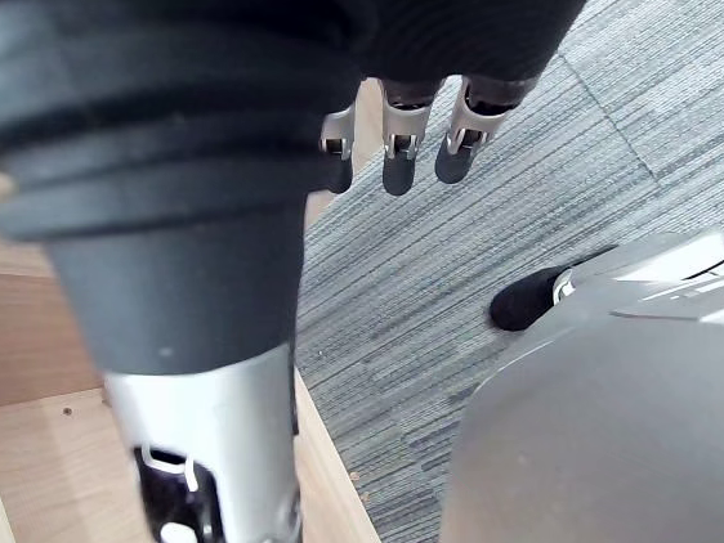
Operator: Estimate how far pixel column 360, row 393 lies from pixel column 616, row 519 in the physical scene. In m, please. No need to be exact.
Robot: Approx. 0.57 metres
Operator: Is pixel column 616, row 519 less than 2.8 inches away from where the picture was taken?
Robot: No
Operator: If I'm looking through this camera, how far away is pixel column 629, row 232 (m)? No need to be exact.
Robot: Approx. 0.53 metres
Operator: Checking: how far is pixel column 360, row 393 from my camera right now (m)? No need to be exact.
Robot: Approx. 0.63 metres
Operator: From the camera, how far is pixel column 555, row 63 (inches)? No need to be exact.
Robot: Approx. 23 inches
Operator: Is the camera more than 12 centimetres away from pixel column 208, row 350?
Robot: No
